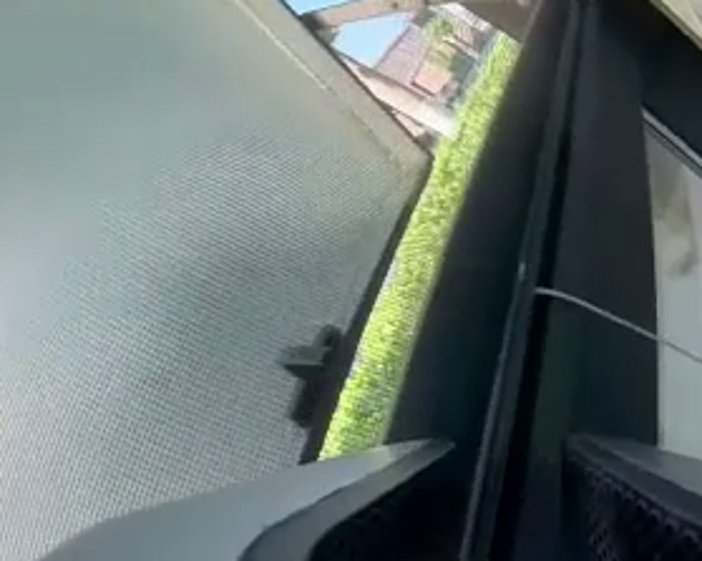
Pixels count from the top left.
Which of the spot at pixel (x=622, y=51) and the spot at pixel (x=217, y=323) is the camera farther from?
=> the spot at pixel (x=217, y=323)
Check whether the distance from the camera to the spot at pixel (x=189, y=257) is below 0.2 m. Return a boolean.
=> false
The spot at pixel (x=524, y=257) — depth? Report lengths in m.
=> 0.124 m
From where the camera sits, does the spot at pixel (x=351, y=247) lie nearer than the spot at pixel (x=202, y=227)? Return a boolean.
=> false
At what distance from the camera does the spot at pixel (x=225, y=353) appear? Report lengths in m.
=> 0.437 m
